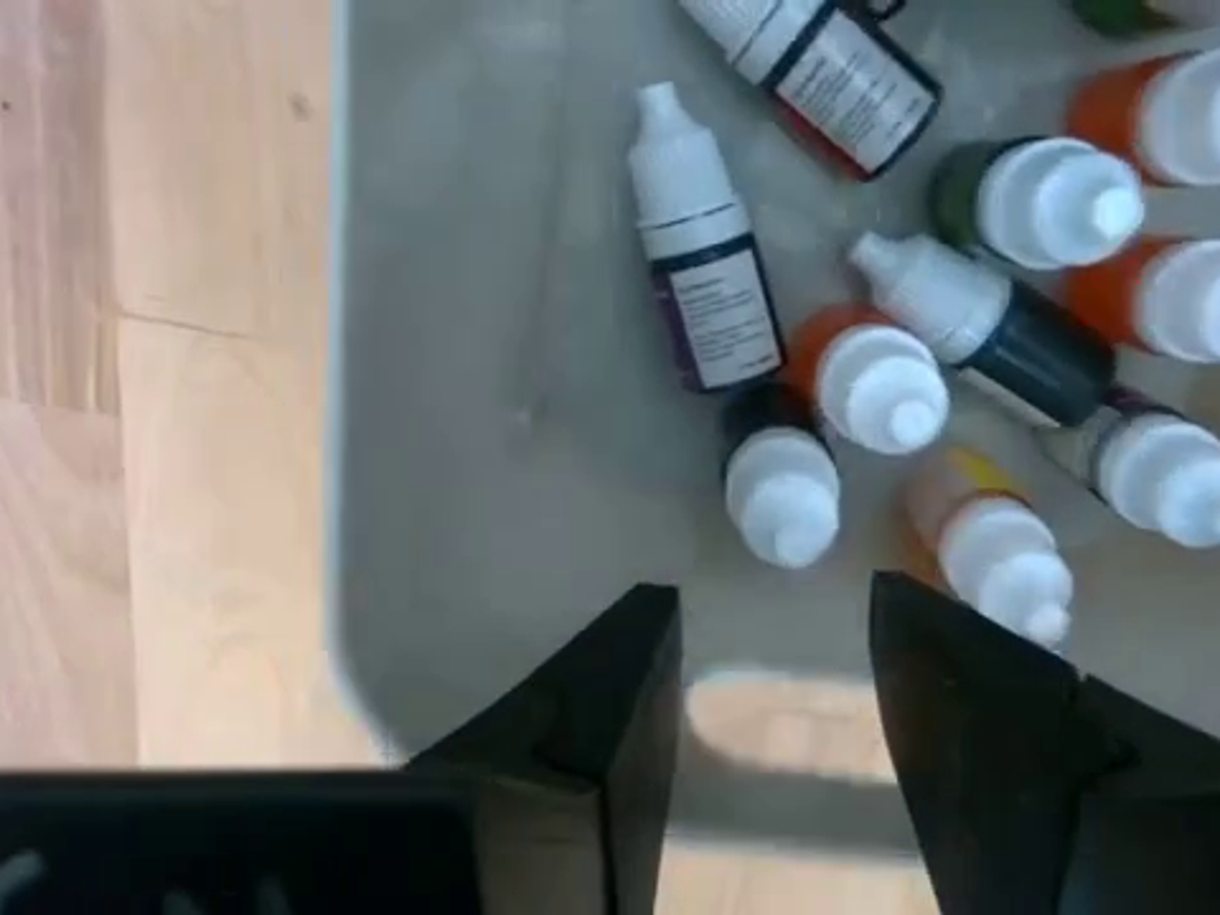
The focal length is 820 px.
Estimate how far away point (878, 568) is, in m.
0.16
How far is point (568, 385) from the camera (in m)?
0.15
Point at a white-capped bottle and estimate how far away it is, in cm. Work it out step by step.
Position in the image: (1142, 456)
Opposite edges: (1128, 520), (1204, 430)
Apparent size = sqrt((1204 - 1128)**2 + (520 - 430)**2) = 118 px
Actual size ~ 1.7 cm
Depth = focal length * actual size / apparent size = 820 * 1.7 / 118 = 11.8 cm
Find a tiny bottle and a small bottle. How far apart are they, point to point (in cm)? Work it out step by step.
Tiny bottle: at (1002, 334), depth ~ 12.7 cm
Small bottle: at (707, 275), depth ~ 12.3 cm
Difference in the image plane ~ 4.7 cm
Depth difference = 12.7 - 12.3 = 0.4 cm
Straight-line distance = sqrt(difference in the image plane**2 + depth difference**2) = sqrt(4.7**2 + 0.4**2) = 4.7 cm
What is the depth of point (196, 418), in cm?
15.9
